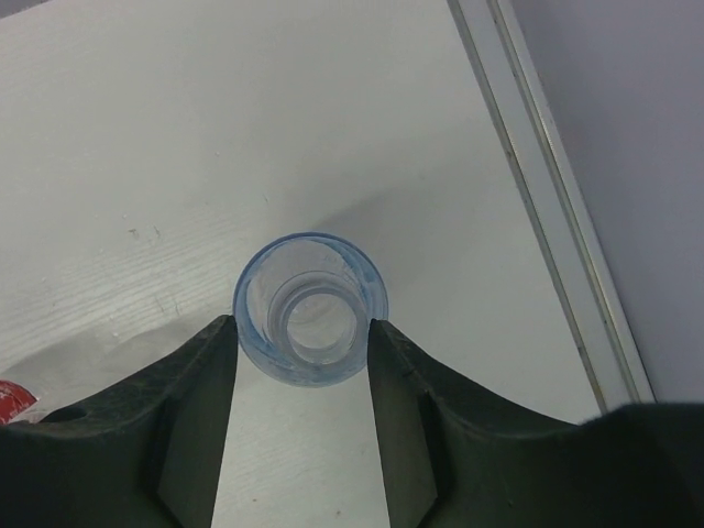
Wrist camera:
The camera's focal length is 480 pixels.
From the camera's point of view, is the spot at (x=652, y=334) or the spot at (x=6, y=359) farther away?
=> spot at (x=652, y=334)
From the camera's point of view, is the spot at (x=480, y=290) or the spot at (x=45, y=213) farther away?
=> spot at (x=480, y=290)
From the camera's point of view, is the spot at (x=650, y=281) or the spot at (x=301, y=40) farther away?
=> spot at (x=650, y=281)
What's the depth of the spot at (x=630, y=75) in this frame? In m, please.
=> 0.336
Between the spot at (x=6, y=359) and the spot at (x=652, y=334), how far is it? In m, please.
=> 0.502
Distance from the spot at (x=301, y=40) to the spot at (x=650, y=281)? In m, please.
=> 0.328
